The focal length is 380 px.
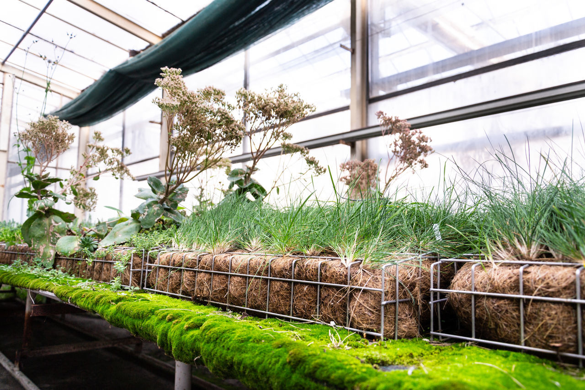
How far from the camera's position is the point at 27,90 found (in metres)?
10.4

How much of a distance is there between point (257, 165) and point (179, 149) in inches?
124

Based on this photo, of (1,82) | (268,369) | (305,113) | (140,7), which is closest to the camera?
(268,369)

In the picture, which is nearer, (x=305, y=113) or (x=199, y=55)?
(x=305, y=113)

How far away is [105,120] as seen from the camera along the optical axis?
32.3 ft

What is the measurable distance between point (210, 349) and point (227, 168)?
2428 mm

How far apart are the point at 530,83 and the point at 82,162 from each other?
11.6m

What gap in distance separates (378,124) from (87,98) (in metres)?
6.50

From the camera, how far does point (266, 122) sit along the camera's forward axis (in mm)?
2701

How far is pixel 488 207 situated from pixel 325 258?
0.57 meters

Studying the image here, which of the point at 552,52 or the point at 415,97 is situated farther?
the point at 415,97

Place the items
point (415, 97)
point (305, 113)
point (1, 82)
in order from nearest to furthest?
point (305, 113)
point (415, 97)
point (1, 82)

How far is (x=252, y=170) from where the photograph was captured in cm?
279

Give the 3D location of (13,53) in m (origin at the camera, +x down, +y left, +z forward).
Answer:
(-3.37, 6.62, 8.99)

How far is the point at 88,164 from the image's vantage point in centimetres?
420

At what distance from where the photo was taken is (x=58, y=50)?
343 inches

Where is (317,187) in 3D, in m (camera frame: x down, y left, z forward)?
(-0.07, -0.24, 3.68)

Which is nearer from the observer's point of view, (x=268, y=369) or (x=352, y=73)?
(x=268, y=369)

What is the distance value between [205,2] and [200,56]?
4.57 ft

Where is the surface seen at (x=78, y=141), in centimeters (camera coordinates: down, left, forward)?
(-158, 637, 1129)

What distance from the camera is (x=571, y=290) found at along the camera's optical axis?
82 centimetres

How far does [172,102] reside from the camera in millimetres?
2396

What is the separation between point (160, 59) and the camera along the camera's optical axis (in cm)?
568
